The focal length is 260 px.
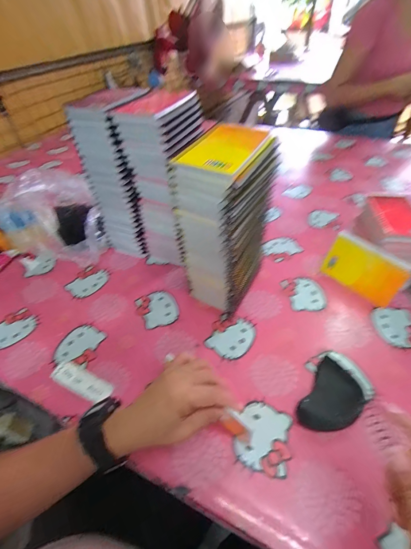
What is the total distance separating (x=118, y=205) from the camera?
521mm

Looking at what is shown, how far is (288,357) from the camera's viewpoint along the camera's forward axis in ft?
1.357

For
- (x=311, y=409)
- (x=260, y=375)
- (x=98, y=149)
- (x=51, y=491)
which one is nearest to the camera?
(x=51, y=491)

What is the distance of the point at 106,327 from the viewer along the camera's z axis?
1.547 feet

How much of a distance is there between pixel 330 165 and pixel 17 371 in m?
0.973

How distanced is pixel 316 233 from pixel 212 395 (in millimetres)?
483

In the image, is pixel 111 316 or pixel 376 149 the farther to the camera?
pixel 376 149

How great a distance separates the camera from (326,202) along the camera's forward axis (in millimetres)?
704

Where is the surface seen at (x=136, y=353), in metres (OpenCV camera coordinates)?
(-0.114, 0.130, 0.434)

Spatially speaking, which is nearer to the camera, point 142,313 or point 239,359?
point 239,359

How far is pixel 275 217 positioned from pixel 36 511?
658 mm

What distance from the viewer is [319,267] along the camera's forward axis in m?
0.542

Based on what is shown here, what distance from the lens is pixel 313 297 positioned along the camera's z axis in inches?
19.40

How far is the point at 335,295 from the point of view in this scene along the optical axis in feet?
1.624

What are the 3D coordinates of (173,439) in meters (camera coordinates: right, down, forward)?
(-0.033, 0.167, 0.267)

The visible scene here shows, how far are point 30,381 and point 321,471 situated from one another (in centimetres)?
43.0

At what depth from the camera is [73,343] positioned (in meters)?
0.456

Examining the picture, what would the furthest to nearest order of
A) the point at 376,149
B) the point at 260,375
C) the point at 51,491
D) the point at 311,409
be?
the point at 376,149 > the point at 260,375 > the point at 311,409 > the point at 51,491

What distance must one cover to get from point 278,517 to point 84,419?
239 mm

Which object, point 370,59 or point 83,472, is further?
point 370,59

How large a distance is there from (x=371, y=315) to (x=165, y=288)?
1.237 feet

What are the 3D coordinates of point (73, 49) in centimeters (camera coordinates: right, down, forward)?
(-86.2, -147.0, 172.2)

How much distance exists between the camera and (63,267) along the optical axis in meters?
0.579
